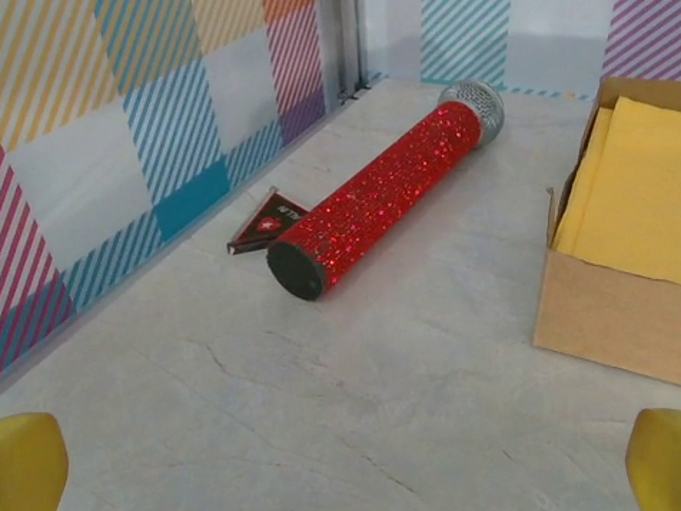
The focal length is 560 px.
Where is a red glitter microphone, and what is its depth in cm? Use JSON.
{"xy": [376, 193], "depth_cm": 32.4}
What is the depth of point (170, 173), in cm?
43.6
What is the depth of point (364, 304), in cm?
29.8
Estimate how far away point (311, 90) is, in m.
0.594
